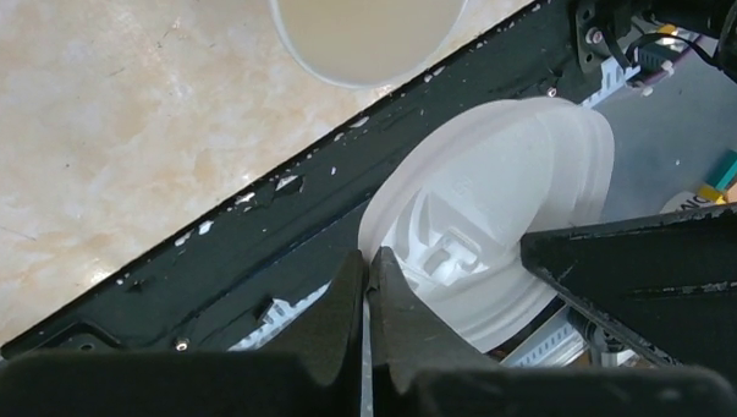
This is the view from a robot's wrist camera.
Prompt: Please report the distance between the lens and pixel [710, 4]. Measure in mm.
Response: Somewhere near 375 mm.

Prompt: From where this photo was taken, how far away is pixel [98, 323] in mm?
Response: 351 mm from the camera.

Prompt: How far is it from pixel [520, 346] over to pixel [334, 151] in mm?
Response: Roughly 420 mm in a straight line.

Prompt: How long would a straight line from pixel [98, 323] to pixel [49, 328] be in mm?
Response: I get 28 mm.

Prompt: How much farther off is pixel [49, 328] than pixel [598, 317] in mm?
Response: Approximately 165 mm.

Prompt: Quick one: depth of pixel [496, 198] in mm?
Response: About 167 mm from the camera.

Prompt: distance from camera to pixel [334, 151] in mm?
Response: Pixel [334, 151] sits about 367 mm away.

